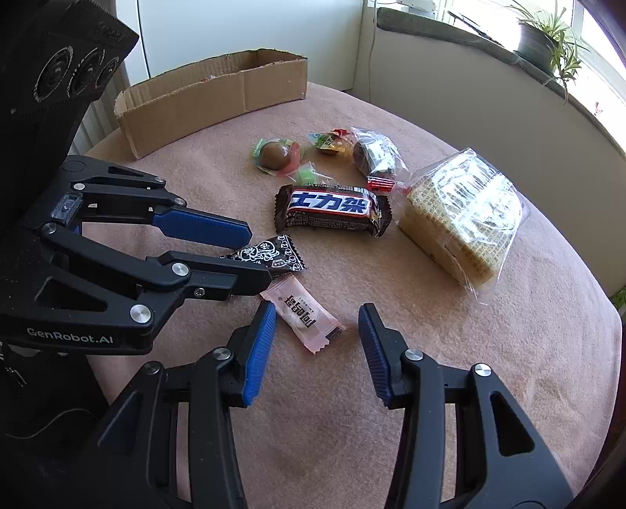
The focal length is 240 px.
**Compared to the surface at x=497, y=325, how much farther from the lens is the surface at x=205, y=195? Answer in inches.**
2.1 inches

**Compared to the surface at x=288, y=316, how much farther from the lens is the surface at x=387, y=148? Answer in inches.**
2.2 inches

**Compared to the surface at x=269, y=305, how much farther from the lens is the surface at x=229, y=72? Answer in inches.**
8.5 inches

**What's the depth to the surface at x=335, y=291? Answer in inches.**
5.4 inches

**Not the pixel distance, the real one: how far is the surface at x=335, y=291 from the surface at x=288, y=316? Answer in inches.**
1.2 inches

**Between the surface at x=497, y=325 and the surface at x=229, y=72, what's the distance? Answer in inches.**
19.8 inches

